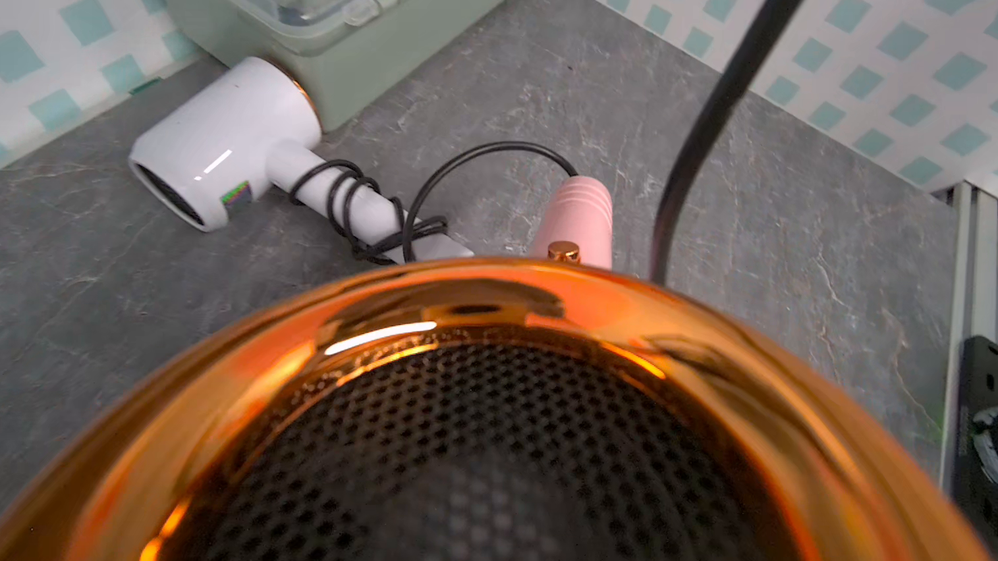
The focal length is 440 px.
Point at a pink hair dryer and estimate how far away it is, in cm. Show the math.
Location: (576, 207)
Opposite edges: (544, 214), (611, 225)
Span in pixels = √((611 − 544)² + (225 − 214)²) = 68 px
Real span ≈ 2.8 cm
Distance from the camera = focal length × real span ÷ span in pixels = 440 × 2.8 ÷ 68 = 18.1 cm
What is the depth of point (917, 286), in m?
0.428
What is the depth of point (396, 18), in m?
0.355
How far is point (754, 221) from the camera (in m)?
0.433
